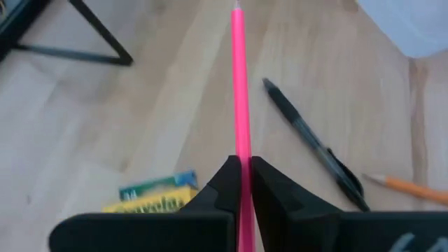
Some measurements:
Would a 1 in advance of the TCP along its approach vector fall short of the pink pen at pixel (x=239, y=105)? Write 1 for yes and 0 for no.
0
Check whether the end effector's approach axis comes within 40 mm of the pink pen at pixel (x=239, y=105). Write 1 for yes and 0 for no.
1
